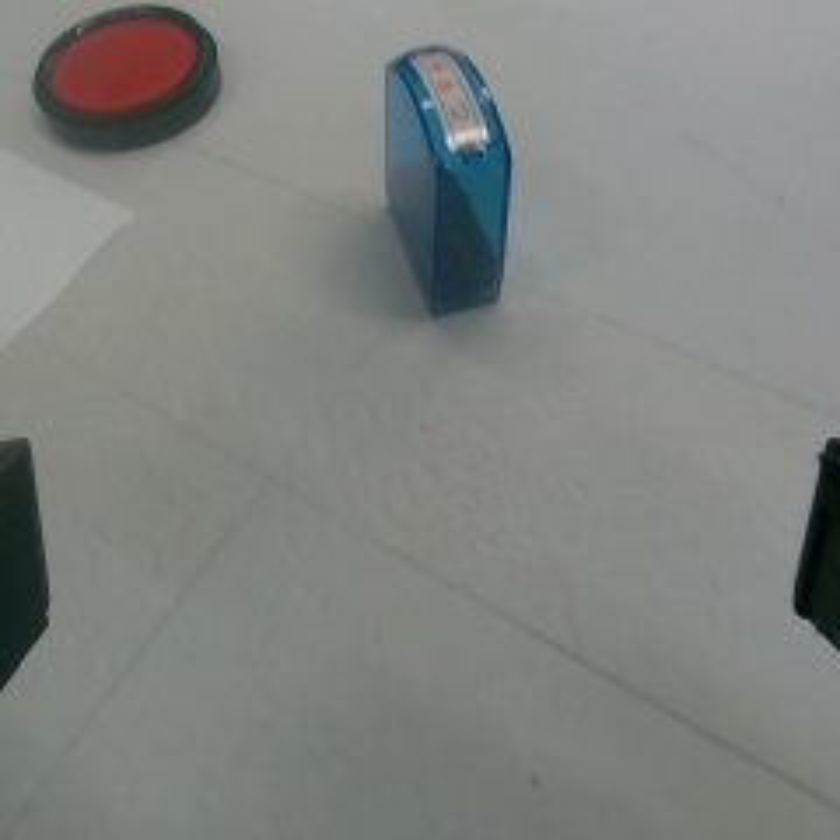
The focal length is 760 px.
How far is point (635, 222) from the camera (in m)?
0.237
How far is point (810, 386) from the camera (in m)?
0.203
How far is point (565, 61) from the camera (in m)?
0.280
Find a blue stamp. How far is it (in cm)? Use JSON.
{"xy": [449, 173], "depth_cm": 18.1}
